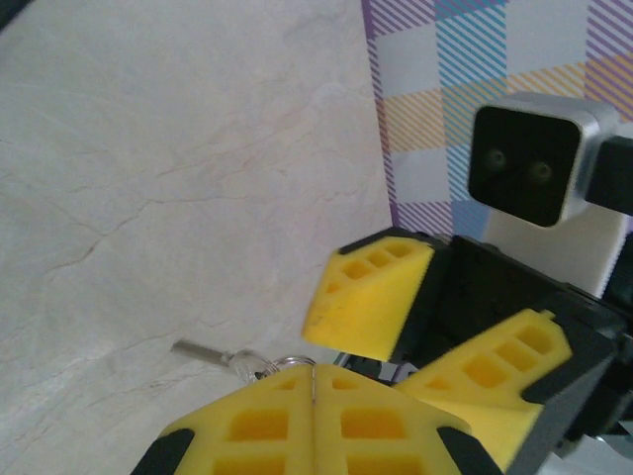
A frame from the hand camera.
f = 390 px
Check whether the distance from the camera to the pale desk at (148, 148) is below 30 centimetres. Return a boolean.
Answer:
True
Need to know the nearer one: the point at (157, 127) or the point at (371, 248). Tell me briefly.
Answer:
The point at (371, 248) is nearer.
What margin of depth does the point at (404, 41) have over the point at (253, 163)? Tell me briefly.
Answer:
25.0 centimetres, approximately.
Find the real distance, not the image one, between the point at (157, 127) and the pale desk at (148, 148). Tell me briefly.
Answer:
I'd say 1.6 centimetres.
Can you tell me whether the point at (88, 147) or the point at (419, 268) is closer to the camera? Tell me briefly.
Answer:
The point at (419, 268) is nearer.
I want to know how far the point at (241, 254) is from the camera. Tell me briefly.
Answer:
About 30.3 centimetres.
If you measured straight from the point at (253, 163) to the point at (371, 248) with a ruler, what would you get? Tell me briefly.
Answer:
18.0 centimetres or so.
